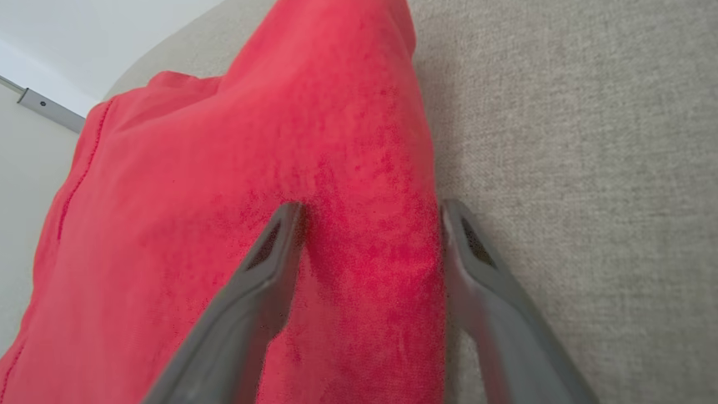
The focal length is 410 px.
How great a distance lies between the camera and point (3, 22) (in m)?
0.773

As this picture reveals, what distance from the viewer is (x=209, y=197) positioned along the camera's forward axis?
14.8 cm

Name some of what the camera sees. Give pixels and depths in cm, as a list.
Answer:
- garment (228, 204): 14.3 cm

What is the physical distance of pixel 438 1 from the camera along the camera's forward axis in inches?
7.42

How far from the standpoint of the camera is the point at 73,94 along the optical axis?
0.950 m

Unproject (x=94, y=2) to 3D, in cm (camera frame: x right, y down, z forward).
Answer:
(-43.0, -32.4, 68.8)

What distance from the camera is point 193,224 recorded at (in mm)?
151

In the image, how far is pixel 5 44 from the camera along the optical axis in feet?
2.723

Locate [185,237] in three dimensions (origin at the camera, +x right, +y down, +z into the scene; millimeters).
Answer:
(-62, 13, 152)

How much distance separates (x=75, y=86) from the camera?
0.938 metres

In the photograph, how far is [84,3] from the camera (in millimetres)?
693
